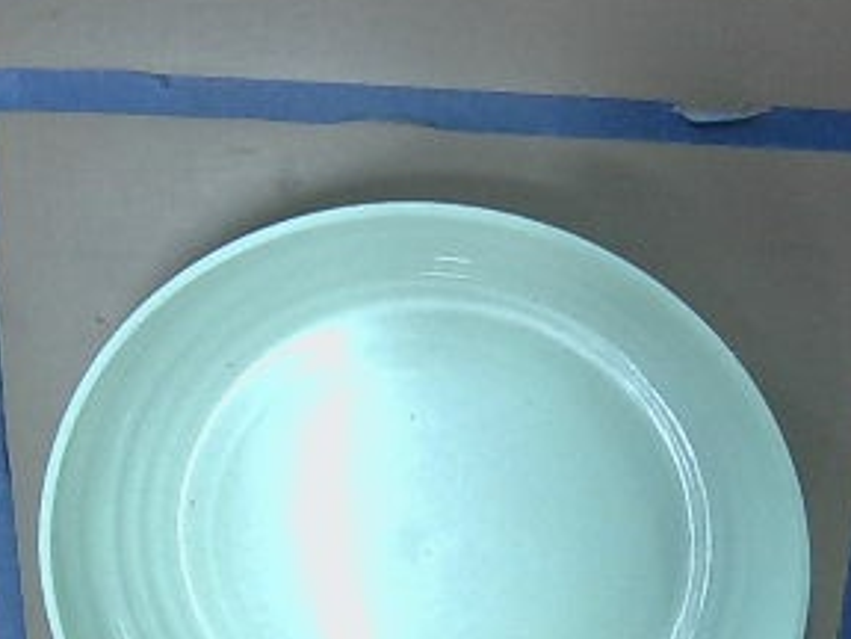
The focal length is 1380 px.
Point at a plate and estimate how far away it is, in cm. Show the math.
Location: (421, 522)
Edges: (39, 556), (808, 556)
Size in pixels = 808 − 39 = 769 px
Real size ≈ 19.6 cm
Distance = focal length × real size ÷ size in pixels = 1380 × 19.6 ÷ 769 = 35.2 cm
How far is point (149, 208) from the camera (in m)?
0.346
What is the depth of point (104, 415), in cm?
34.6
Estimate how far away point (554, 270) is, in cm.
32.8
